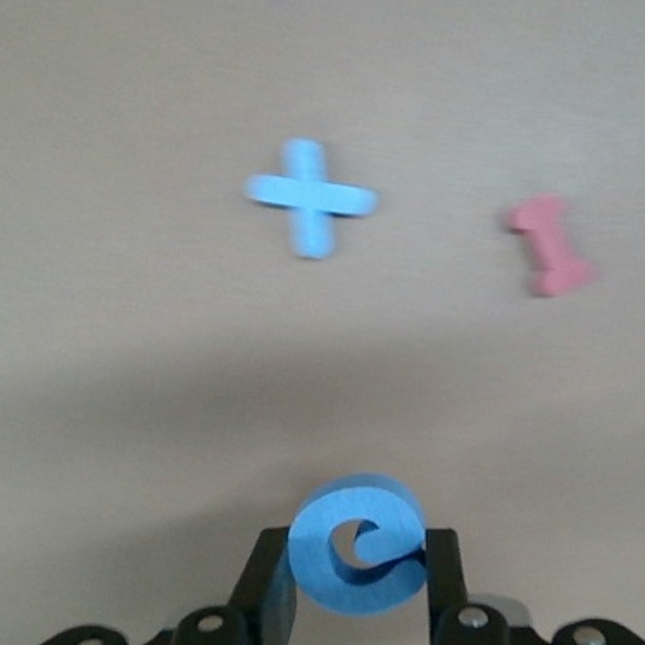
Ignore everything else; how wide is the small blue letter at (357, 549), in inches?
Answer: Around 1.2 in across.
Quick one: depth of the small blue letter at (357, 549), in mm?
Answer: Somewhere near 152 mm.
